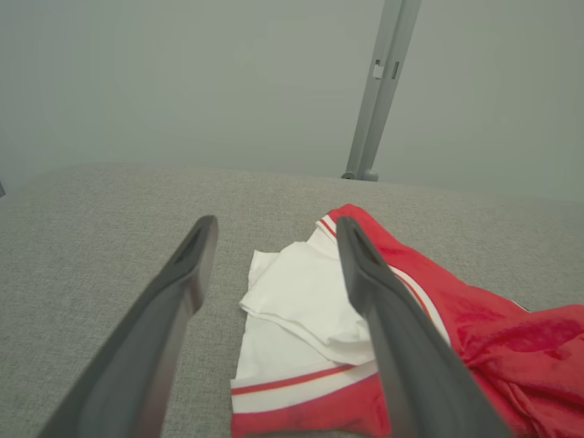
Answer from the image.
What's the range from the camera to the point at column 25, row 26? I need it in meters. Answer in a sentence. The camera is separated from the point at column 25, row 26 by 0.54 meters.
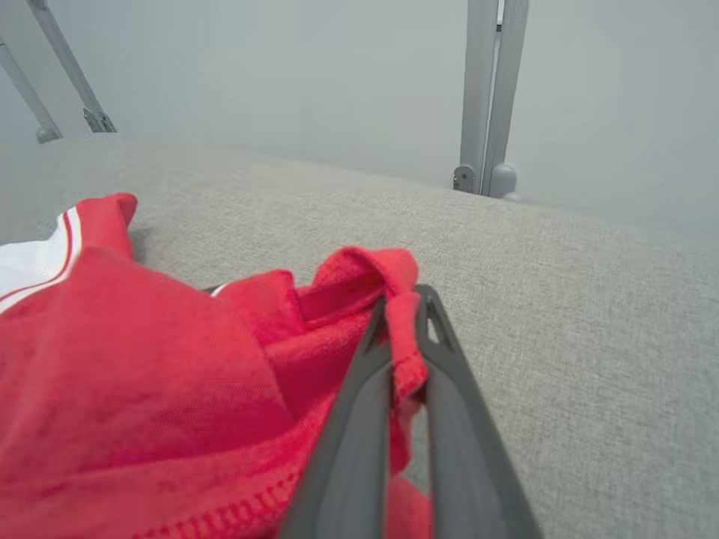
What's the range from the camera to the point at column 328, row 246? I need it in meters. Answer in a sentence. The camera is separated from the point at column 328, row 246 by 0.26 meters.
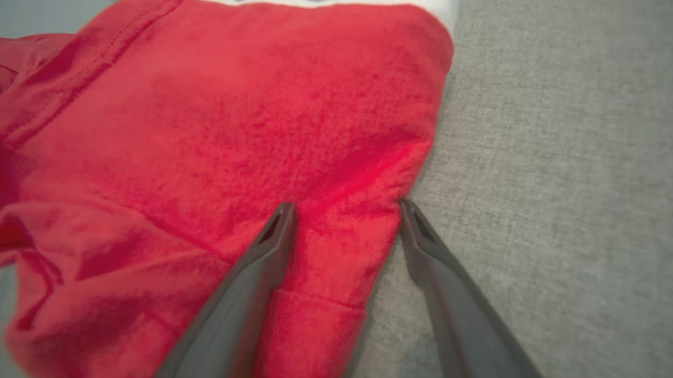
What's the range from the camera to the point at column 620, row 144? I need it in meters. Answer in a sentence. The camera is separated from the point at column 620, row 144 by 0.09 meters.
